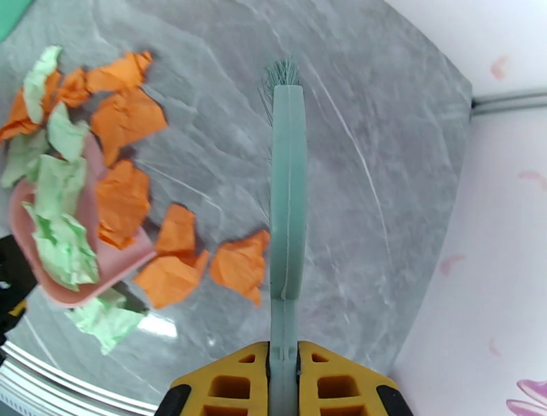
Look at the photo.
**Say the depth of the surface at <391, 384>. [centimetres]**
6.2 cm

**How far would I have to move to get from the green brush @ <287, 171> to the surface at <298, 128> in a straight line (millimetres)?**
14 mm

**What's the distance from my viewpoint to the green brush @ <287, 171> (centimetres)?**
7.6 cm

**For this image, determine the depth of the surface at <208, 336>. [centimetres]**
31.0 cm

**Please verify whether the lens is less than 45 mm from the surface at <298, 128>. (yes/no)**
no

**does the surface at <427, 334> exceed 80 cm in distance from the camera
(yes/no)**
no

